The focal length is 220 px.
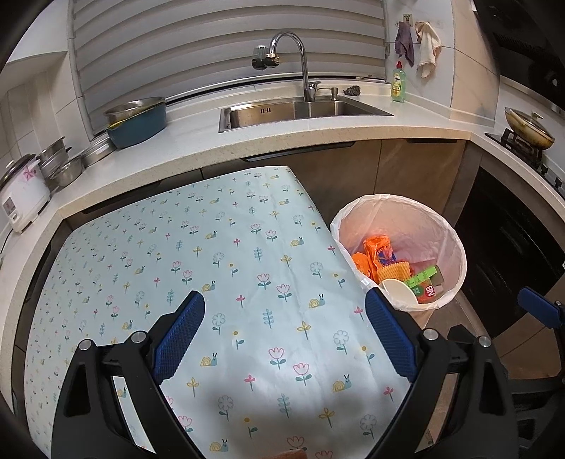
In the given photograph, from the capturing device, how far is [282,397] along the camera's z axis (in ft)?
0.522

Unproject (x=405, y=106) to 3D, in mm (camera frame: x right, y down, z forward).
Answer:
(559, -563, 767)

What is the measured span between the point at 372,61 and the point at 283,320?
1.325m

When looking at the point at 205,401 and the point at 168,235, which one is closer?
the point at 205,401

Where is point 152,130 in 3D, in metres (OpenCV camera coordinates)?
(-0.501, -0.379, 0.660)

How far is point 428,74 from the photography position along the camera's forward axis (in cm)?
64.8

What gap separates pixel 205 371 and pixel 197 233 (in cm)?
22.1

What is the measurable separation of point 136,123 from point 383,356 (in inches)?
35.75

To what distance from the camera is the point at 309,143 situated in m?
0.497

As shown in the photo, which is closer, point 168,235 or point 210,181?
point 168,235

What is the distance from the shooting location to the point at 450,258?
311 millimetres

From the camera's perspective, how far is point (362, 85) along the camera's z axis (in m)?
0.927

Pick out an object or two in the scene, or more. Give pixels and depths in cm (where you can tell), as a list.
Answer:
- kitchen counter (283, 136): 47.3 cm
- pan (528, 127)
- green soap bottle (398, 83): 77.2 cm
- floral tablecloth (219, 261): 29.1 cm
- rice cooker (21, 191)
- sink (300, 111): 87.8 cm

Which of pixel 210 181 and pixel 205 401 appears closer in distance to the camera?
pixel 205 401

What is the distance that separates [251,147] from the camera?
473 mm

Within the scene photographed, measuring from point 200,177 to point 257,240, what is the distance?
0.960 ft

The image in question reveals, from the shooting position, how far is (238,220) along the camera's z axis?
0.354m

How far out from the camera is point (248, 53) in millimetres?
754
